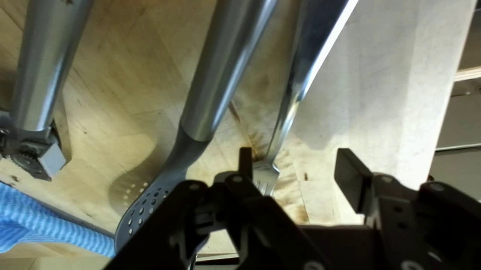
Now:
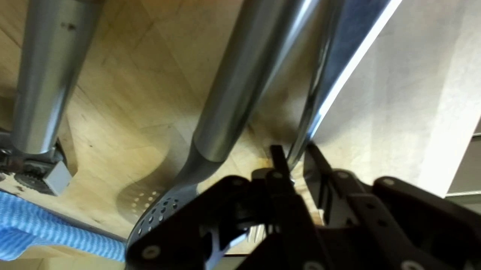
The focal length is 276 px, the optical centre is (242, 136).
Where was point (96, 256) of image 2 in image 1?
[87, 254]
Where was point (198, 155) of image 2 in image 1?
[185, 136]
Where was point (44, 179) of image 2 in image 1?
[39, 158]
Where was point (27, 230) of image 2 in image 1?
[20, 220]
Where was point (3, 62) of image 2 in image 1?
[6, 46]
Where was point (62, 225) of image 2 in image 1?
[54, 217]
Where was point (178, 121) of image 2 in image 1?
[168, 108]
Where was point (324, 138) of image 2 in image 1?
[304, 125]
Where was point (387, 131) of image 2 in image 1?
[362, 118]
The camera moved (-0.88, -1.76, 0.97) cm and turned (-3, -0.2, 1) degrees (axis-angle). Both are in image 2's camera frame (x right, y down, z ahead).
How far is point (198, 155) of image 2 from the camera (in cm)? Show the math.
In image 1: (185, 136)
Lens distortion: small
Without the rotation = (185, 136) rotated by (3, 0.2, -1) degrees = (186, 123)
Shift in y = 123 - 155 = -32 px
Pixels from centre = 123 - 136 = -13 px
Depth = (focal length * move down - pixels from centre * move ahead) / shift = (276 * (-1.76) - (-13) * 0.97) / (-32) = (-485.76 - (-12.61)) / (-32) = -473.15 / (-32) = 14.8 cm
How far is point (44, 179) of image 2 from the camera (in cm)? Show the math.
In image 1: (39, 158)
Lens distortion: small
Without the rotation = (39, 158) rotated by (3, 0.2, -1) degrees = (41, 147)
Shift in y = 147 - 179 = -32 px
Pixels from centre = 147 - 136 = 11 px
Depth = (focal length * move down - pixels from centre * move ahead) / shift = (276 * (-1.76) - 11 * 0.97) / (-32) = (-485.76 - 10.67) / (-32) = -496.43 / (-32) = 15.5 cm
